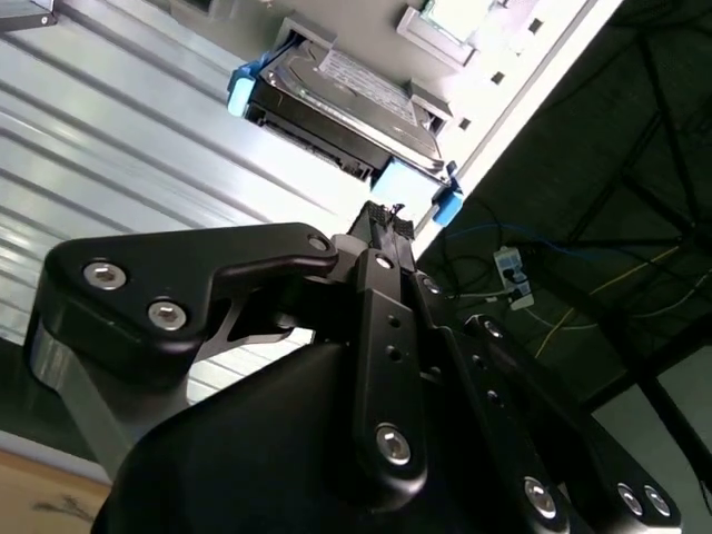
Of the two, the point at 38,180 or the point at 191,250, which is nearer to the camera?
the point at 191,250

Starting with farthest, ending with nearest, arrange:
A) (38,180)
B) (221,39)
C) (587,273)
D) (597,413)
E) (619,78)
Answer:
(597,413) > (587,273) > (619,78) > (38,180) > (221,39)

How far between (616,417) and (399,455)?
6.044 ft

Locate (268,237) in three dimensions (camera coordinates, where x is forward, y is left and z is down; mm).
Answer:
(106, 21, -7)

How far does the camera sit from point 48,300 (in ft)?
0.226

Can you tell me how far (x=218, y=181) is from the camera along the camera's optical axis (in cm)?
38.0

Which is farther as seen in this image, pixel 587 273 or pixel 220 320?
pixel 587 273

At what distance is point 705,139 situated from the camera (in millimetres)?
1125

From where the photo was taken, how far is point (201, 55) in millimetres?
324

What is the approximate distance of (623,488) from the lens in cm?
8.3

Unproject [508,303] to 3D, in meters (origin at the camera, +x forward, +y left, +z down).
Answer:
(1.436, -0.506, 0.125)

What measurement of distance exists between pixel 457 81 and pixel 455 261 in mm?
1099

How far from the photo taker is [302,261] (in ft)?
0.347

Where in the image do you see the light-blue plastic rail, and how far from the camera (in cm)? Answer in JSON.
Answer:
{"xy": [397, 179], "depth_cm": 20.3}

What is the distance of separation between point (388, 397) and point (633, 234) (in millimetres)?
1449

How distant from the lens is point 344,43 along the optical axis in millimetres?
309

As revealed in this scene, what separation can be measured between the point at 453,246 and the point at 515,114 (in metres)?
1.035

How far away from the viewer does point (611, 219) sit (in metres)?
1.253
